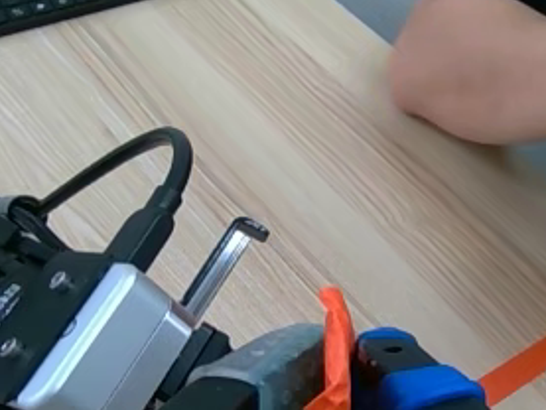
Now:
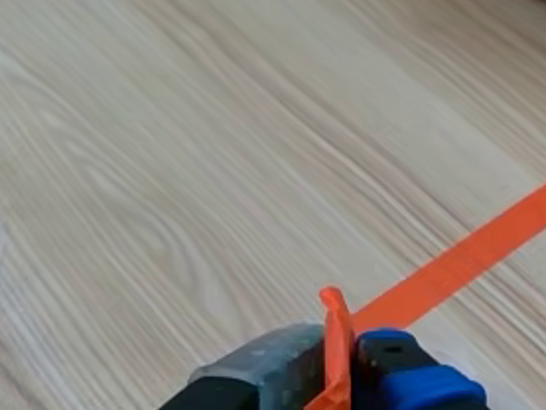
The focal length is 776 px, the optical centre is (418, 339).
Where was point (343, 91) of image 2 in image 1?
[352, 273]
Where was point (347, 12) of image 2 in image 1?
[360, 204]
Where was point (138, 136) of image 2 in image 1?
hidden
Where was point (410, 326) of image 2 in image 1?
out of view
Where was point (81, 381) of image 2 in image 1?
out of view
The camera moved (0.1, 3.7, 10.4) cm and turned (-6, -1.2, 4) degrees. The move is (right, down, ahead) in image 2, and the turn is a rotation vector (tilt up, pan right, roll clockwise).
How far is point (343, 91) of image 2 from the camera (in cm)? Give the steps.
In image 1: (352, 273)
Lens distortion: small
Corrected for the turn = (352, 273) rotated by (6, 1.2, -4) degrees = (360, 195)
Disparity in y = 195 - 91 = 104 px
Pixels from centre = 195 - 339 = -144 px
Depth = (focal length * move down - pixels from centre * move ahead) / disparity = (776 * 3.7 - (-144) * 10.4) / 104 = (2871.2 - (-1497.6)) / 104 = 4368.8 / 104 = 42.0 cm
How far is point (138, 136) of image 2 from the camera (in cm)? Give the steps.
In image 1: hidden, so can't triangulate
Estimated depth ≈ 39.2 cm
